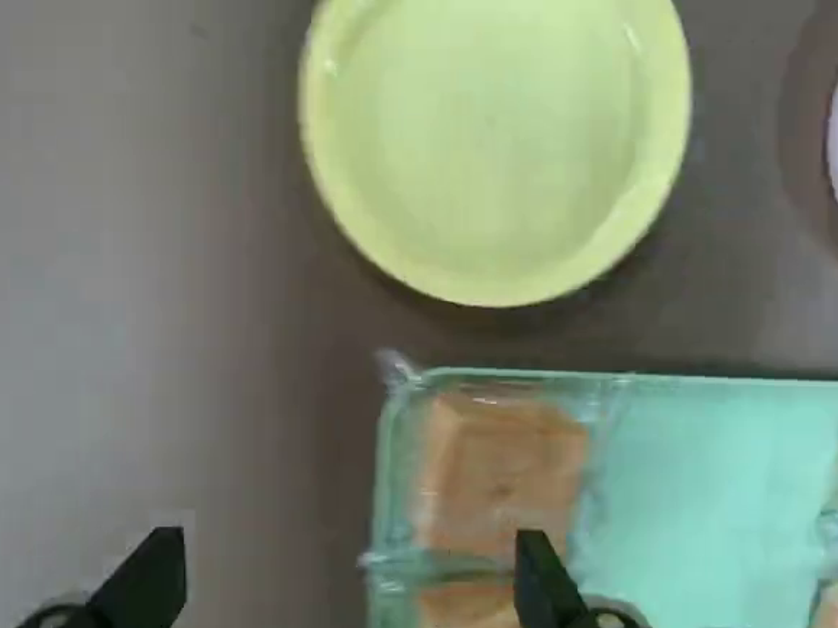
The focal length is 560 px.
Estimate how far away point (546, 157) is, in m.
0.28
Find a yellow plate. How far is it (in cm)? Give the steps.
Position in the image: (494, 143)
Endpoints: (307, 153), (682, 153)
Span in the image = 682 − 307 = 375 px
True span ≈ 18.2 cm
Depth = focal length × true span ÷ span in the image = 560 × 18.2 ÷ 375 = 27.2 cm
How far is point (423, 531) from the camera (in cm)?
31.1
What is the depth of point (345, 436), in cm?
30.2
